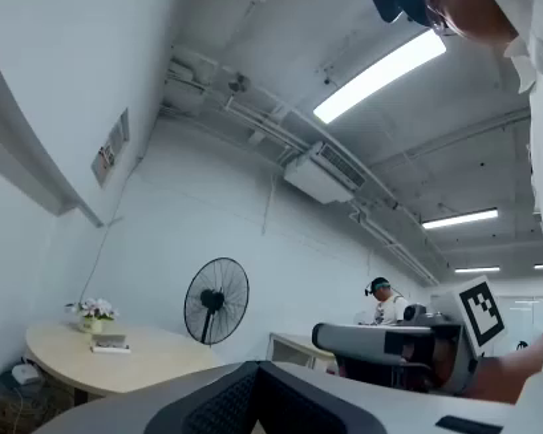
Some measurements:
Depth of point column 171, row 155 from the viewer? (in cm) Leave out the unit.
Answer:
229
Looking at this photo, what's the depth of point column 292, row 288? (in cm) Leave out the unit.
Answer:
277
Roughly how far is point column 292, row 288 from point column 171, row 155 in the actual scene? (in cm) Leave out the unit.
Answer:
241
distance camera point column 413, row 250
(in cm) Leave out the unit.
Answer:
484
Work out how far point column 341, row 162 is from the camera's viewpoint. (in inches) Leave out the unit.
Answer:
102
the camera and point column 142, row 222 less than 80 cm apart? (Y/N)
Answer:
N
